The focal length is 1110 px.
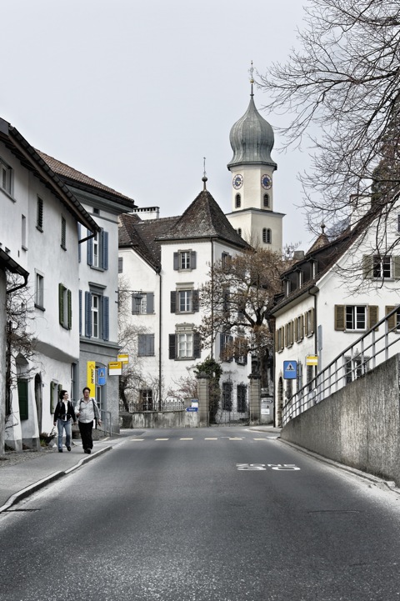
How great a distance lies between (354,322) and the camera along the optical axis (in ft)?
186

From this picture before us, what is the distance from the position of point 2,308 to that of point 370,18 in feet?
37.8

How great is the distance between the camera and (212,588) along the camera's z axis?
8.24 meters

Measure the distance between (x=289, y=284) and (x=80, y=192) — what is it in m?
19.1

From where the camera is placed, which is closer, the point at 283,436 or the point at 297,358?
the point at 283,436

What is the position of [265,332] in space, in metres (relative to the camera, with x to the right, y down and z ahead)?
(4.31, 2.09, 72.88)

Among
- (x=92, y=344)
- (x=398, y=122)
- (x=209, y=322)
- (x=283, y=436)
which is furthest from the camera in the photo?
(x=209, y=322)

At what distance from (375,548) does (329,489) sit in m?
6.51

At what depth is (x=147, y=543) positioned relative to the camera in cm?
1053

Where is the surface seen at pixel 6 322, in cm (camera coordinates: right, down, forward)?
(-449, 50, 2564)

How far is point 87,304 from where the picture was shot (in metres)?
49.6

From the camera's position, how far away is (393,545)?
10281mm

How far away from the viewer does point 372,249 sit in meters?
19.5

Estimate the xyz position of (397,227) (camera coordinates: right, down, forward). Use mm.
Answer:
(3927, -1439, 21938)

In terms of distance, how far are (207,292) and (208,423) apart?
8.90 metres

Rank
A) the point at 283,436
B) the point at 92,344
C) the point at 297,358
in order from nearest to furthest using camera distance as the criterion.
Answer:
the point at 283,436
the point at 92,344
the point at 297,358

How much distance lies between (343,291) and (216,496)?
40.9 metres

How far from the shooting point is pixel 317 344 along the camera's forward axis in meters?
50.9

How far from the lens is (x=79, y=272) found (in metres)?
49.1

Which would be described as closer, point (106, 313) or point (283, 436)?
point (283, 436)

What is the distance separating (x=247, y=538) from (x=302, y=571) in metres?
1.95

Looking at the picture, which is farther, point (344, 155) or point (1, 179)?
point (1, 179)

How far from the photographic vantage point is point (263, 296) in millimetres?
73125
